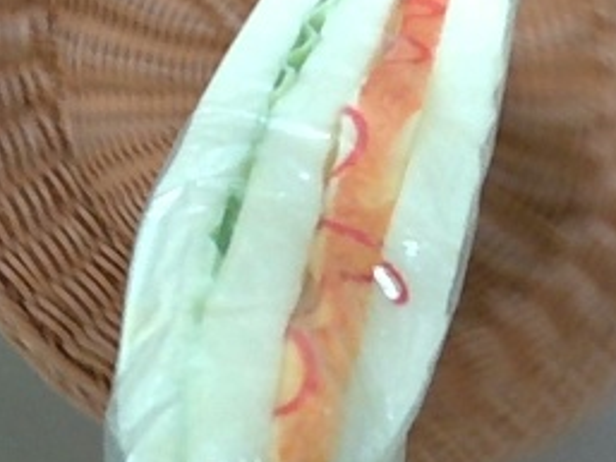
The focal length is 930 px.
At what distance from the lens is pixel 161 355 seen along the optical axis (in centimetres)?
14.4

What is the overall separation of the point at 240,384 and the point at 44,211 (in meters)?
0.259

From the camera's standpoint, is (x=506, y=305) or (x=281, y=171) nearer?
(x=281, y=171)

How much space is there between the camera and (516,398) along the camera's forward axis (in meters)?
0.319

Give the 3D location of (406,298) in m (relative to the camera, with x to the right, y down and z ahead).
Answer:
(0.016, 0.011, 0.155)

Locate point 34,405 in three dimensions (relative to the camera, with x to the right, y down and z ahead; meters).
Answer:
(-0.125, 0.080, 0.435)

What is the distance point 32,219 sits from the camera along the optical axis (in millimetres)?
375

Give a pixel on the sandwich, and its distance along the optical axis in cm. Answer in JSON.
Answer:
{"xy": [324, 288], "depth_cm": 15.2}

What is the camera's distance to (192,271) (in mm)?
151

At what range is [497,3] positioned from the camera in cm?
18.9

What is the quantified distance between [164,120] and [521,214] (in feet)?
0.470

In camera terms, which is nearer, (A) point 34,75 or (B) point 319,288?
(B) point 319,288

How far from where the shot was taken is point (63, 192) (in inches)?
15.13

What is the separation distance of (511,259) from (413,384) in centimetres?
20.2

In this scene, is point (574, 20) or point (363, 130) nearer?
point (363, 130)

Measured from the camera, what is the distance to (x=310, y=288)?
151 millimetres

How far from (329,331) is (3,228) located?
253mm

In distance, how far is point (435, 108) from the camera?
17.3 cm
